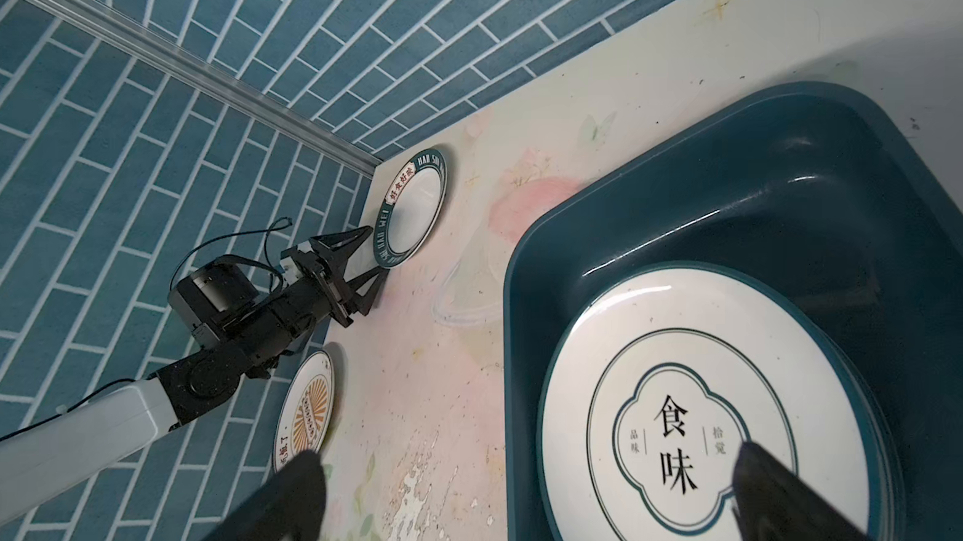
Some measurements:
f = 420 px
Looking at the image, how far left or right of the fingertips is the teal plastic bin at pixel 944,291?
It comes to 7.8 in right.
